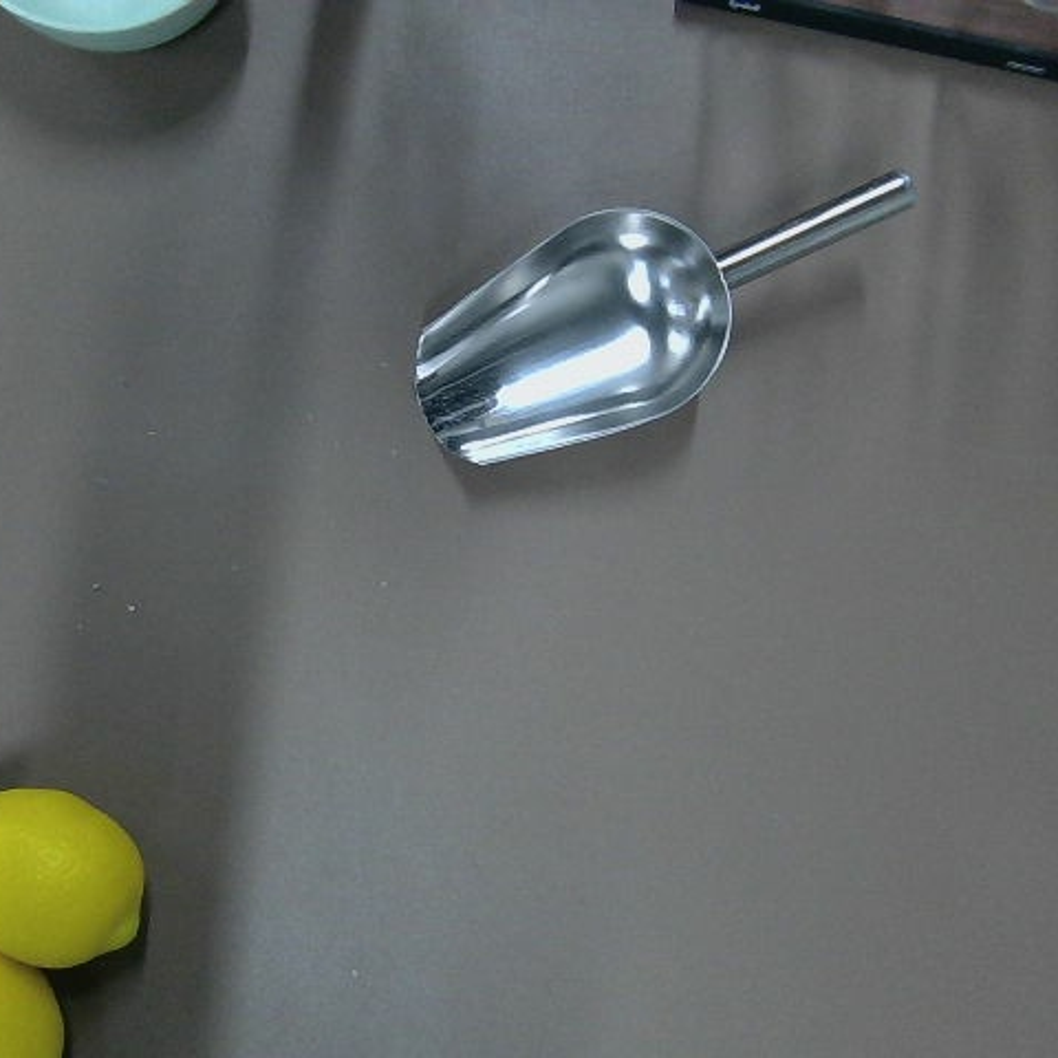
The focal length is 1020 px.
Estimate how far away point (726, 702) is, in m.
0.496
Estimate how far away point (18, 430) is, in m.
0.482
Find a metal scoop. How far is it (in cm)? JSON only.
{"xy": [600, 331], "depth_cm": 47.8}
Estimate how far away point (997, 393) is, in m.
0.513
